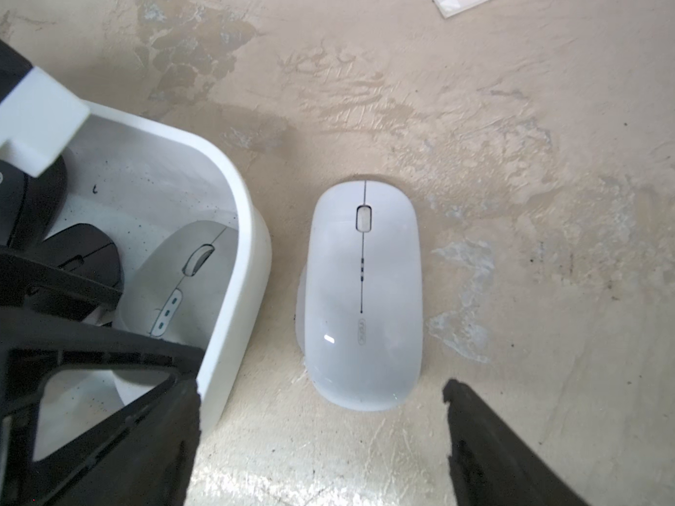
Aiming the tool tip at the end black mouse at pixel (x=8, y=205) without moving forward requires 192 mm to the left and 6 mm up.
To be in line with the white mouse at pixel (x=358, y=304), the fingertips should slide 16 mm to the right.
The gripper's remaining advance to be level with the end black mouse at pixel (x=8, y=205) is 116 mm.
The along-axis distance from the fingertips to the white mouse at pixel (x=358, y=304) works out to 59 mm.
